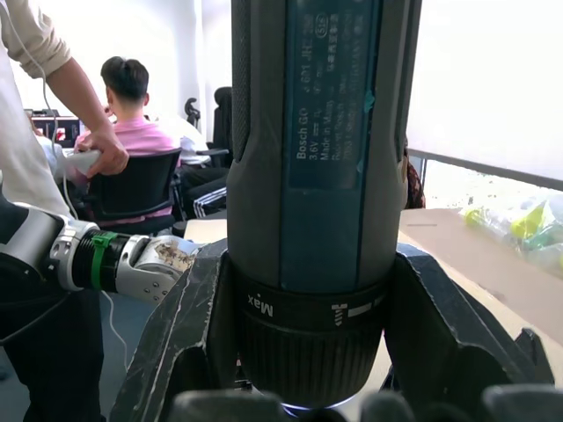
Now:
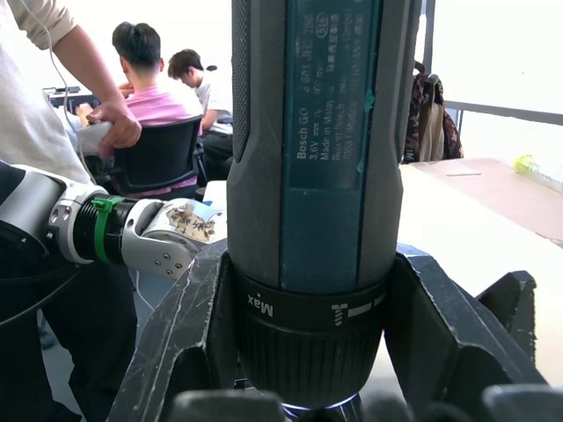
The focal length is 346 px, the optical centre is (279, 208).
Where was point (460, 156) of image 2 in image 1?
[422, 204]
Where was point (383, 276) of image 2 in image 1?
on the gripper
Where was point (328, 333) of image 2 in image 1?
on the gripper
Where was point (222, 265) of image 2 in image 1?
on the gripper
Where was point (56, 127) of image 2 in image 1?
[40, 159]
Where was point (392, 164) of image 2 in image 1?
on the gripper
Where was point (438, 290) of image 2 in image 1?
on the gripper
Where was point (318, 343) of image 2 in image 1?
on the gripper
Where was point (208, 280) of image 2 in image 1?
on the gripper
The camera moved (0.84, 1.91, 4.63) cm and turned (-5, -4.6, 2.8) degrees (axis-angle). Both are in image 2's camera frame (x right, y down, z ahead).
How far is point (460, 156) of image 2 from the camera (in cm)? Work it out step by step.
Same point in image 1: (422, 204)
Lens distortion: small
Without the rotation = (422, 204) rotated by (5, 4.6, -2.8) degrees = (456, 165)
Parallax in y = 165 - 156 = 9 px, too small to triangulate
Depth by eye ≈ 89.3 cm
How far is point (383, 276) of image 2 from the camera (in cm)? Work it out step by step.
Same point in image 1: it moves with the camera, so can't triangulate
Depth by eye ≈ 7.3 cm
